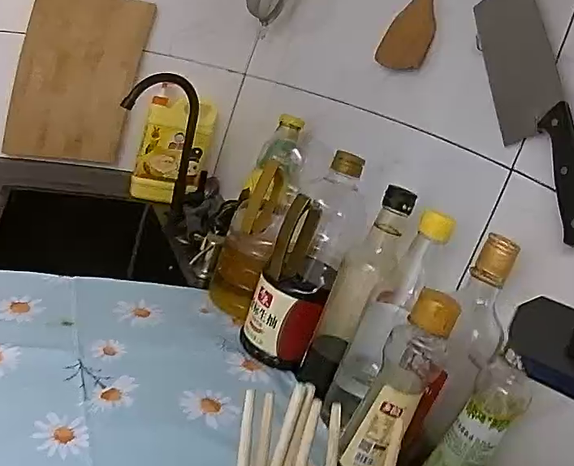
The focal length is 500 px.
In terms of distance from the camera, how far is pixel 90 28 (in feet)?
3.05

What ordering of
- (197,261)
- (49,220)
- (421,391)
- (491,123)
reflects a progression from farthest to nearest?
(49,220), (197,261), (491,123), (421,391)

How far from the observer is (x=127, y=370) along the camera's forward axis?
483 millimetres

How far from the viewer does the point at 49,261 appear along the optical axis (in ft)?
3.19

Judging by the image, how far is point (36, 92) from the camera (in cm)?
93.0

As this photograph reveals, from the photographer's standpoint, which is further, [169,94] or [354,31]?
[169,94]

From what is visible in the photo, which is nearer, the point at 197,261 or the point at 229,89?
the point at 197,261

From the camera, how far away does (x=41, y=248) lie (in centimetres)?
95.9

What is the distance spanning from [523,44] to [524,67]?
0.089 feet

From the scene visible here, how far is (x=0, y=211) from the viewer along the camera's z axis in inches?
31.24

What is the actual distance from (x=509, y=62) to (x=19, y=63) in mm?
897

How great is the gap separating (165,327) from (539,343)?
0.52m

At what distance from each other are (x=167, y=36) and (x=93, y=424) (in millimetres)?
865

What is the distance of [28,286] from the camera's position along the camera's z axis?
57.6cm

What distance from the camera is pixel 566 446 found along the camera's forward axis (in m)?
0.32

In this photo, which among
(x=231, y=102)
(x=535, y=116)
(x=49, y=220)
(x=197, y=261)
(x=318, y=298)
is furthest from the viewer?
(x=231, y=102)

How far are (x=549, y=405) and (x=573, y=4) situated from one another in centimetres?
37.0

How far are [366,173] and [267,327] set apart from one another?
23.2 centimetres

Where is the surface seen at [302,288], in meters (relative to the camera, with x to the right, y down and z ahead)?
(0.017, 0.061, 0.553)

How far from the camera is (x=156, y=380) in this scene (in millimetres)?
485

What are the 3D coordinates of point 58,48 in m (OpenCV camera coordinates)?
(-0.459, -0.409, 0.917)

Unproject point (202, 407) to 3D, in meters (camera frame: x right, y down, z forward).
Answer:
(-0.084, 0.169, 0.465)

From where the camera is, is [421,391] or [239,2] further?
[239,2]
